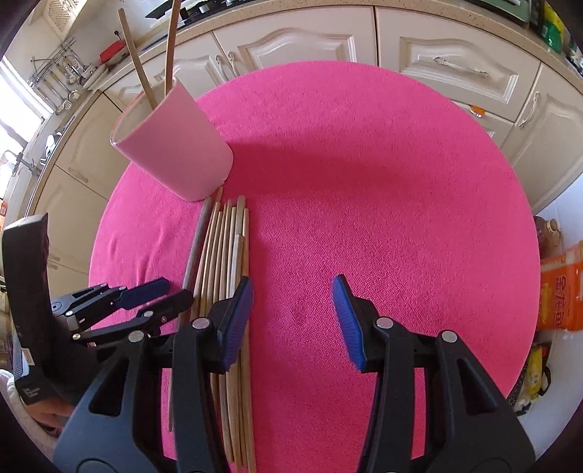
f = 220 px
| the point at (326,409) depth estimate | 0.119 metres |
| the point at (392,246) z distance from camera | 0.154 metres |
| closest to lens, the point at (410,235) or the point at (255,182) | The point at (410,235) |
